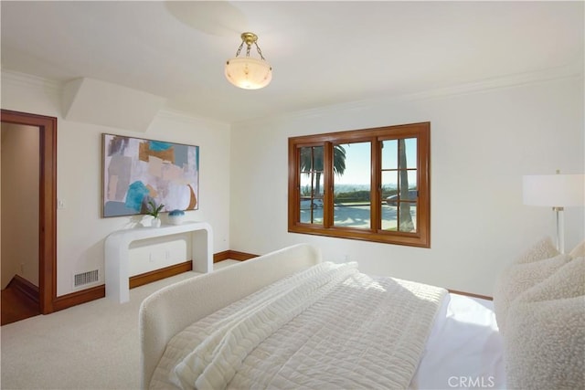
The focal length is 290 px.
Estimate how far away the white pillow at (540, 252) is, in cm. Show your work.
Endpoints: (514, 262), (555, 246)
Physical span: about 25.9 cm
Span in the image = sqrt((555 - 514)^2 + (262 - 246)^2) = 44 px
Depth = focal length * physical span / span in the image = 290 * 25.9 / 44 = 170.7 cm
